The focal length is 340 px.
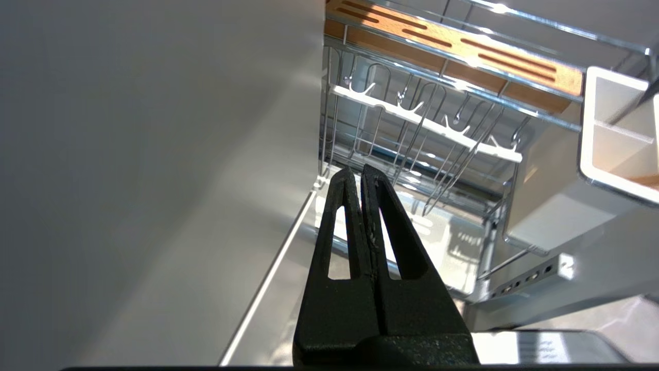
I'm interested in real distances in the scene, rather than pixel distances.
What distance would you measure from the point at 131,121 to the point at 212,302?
18.2cm

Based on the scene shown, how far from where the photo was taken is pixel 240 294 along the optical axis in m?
0.323

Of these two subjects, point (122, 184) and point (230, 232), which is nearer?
point (122, 184)

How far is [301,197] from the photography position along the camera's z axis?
0.412 metres

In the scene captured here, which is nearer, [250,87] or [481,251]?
[250,87]

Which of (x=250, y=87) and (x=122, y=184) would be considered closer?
(x=122, y=184)

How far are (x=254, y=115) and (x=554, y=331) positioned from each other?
612 mm

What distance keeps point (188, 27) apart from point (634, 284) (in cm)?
47.3

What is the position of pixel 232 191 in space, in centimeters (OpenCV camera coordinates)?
(-6.2, 0.1, 21.4)

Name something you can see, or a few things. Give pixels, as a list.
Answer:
- rack (411, 119)

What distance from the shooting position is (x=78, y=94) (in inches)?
3.57

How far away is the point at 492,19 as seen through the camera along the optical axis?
543mm

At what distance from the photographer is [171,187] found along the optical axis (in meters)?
0.150

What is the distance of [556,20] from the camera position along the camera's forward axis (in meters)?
0.509

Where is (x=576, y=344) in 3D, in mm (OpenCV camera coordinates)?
(401, 250, 535)

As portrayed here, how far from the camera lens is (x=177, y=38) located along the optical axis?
11.7 cm

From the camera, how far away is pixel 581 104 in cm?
34.9

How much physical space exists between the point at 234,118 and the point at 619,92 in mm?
427
